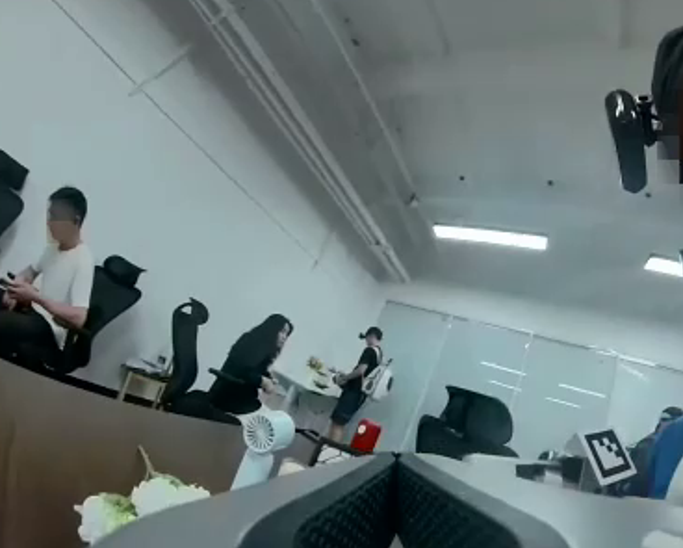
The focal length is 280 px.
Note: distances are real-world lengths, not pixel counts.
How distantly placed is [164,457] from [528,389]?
3393 mm

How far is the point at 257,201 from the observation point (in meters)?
2.79

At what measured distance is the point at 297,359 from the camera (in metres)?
3.26

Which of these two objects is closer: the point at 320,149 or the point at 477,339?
the point at 320,149

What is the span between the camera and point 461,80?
229.3 centimetres

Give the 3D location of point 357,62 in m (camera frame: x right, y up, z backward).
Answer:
(0.087, 2.221, -2.647)

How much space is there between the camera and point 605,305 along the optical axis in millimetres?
2520

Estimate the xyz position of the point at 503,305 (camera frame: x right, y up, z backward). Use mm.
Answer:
(2113, -372, -3249)

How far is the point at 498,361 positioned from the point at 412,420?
4.246 ft

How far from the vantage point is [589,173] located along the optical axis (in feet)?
7.12

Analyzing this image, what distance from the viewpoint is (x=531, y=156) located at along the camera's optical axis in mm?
2484

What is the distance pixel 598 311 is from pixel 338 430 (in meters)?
3.57

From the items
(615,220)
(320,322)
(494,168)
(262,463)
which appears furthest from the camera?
(320,322)

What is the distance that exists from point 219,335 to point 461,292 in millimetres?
3060

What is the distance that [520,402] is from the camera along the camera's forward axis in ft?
8.26

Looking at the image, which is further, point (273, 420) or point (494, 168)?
point (494, 168)

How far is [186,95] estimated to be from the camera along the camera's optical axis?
2.11 meters

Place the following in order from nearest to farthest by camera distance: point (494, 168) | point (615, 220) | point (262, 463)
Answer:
1. point (262, 463)
2. point (615, 220)
3. point (494, 168)

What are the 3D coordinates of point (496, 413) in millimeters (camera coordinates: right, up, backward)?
(521, -470, -779)

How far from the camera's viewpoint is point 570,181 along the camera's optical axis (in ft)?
7.80

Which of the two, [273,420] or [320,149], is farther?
[320,149]

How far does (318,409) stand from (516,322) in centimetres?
273.0

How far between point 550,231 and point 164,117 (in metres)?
4.17
